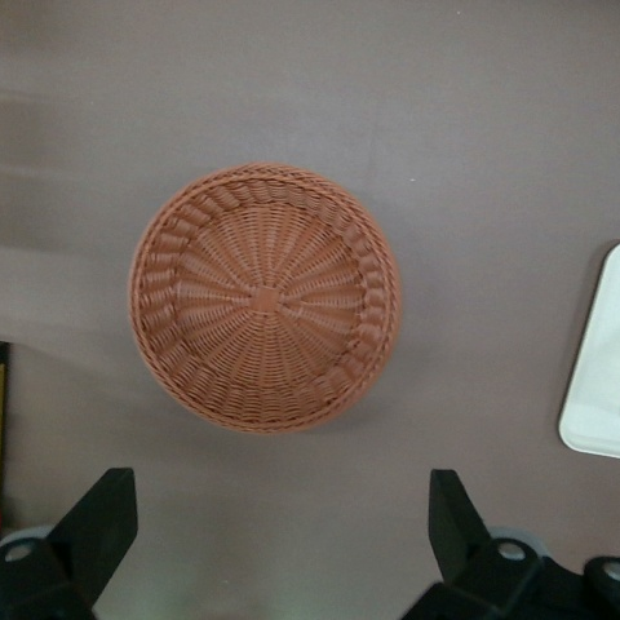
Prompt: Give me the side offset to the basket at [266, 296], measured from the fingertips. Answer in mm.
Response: left by 51 millimetres

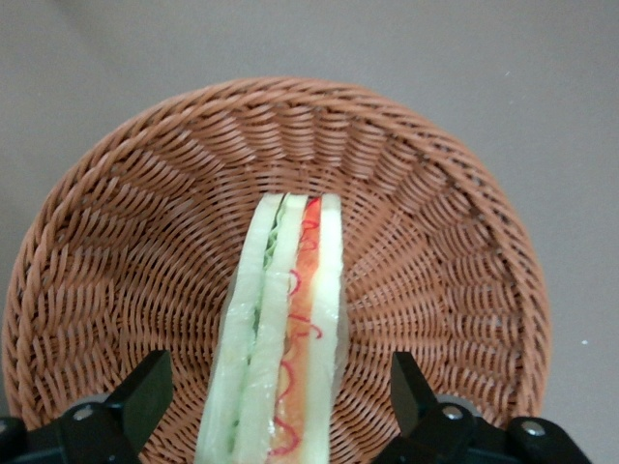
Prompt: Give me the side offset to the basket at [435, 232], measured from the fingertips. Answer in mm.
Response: right by 89 millimetres

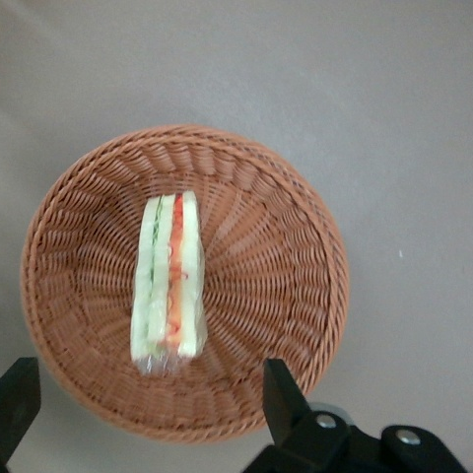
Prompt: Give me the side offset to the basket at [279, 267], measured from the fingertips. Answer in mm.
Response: right by 106 millimetres

